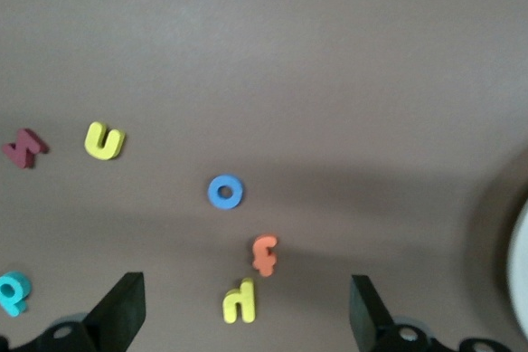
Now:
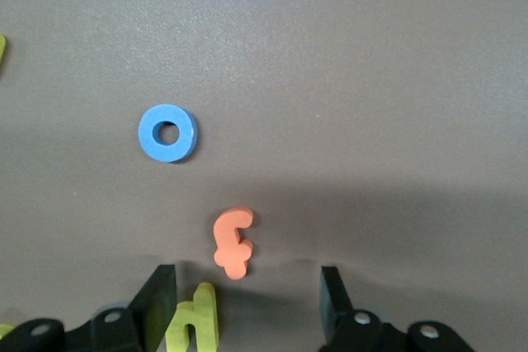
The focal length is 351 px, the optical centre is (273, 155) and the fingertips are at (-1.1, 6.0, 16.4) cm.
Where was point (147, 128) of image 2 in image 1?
[213, 189]
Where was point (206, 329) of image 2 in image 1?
[248, 305]
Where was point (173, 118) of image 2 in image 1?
[229, 183]
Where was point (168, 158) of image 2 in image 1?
[225, 207]
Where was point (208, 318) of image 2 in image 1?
[249, 298]
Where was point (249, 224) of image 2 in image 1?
[274, 244]
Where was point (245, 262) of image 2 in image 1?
[272, 266]
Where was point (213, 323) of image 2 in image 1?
[253, 301]
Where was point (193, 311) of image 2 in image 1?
[240, 295]
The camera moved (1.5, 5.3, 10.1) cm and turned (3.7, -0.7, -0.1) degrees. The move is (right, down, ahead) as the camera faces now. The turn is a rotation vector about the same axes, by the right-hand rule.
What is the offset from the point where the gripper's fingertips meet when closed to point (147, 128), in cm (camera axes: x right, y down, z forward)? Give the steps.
Match in image 1: (213, 189)
Lens distortion: small
Without the rotation = (213, 189) rotated by (-3.7, 0.7, 0.1) degrees = (217, 212)
Shift in y = 212 - 128 = 84 px
Pixels from centre = 212 - 155 = 57 px
Depth = (focal length · move down - pixels from centre · move ahead) / shift = (351 · 5.3 - 57 · 10.1) / 84 = (1860.3 - 575.7) / 84 = 1284.6 / 84 = 15.3 cm
Right of the camera = (x - centre x) · depth / focal length = (147 - 273) · 15.3 / 351 = -5.5 cm
Down from the camera = (y - centre y) · depth / focal length = (128 - 155) · 15.3 / 351 = -1.2 cm
Offset = (right, down, depth) - fingertips = (-5.5, -1.2, 15.3) - (-1.1, 6.0, 16.4) = (-4.4, -7.2, -1.1) cm
Between the fingers? no
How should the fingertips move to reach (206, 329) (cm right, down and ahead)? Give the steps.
Match in image 1: (248, 305)
Lens distortion: small
Without the rotation = (248, 305) rotated by (-3.7, 0.7, 0.1) degrees = (251, 332)
Shift in x = 251 - 206 = 45 px
Pixels from centre = 251 - 273 = -22 px
Depth = (focal length · move right - pixels from centre · move ahead) / shift = (351 · 1.5 - (-22) · 10.1) / 45 = (526.5 - (-222.2)) / 45 = 748.7 / 45 = 16.6 cm
Right of the camera = (x - centre x) · depth / focal length = (206 - 273) · 16.6 / 351 = -3.2 cm
Down from the camera = (y - centre y) · depth / focal length = (329 - 155) · 16.6 / 351 = 8.2 cm
Offset = (right, down, depth) - fingertips = (-3.2, 8.2, 16.6) - (-1.1, 6.0, 16.4) = (-2.1, 2.2, 0.2) cm
Between the fingers? no
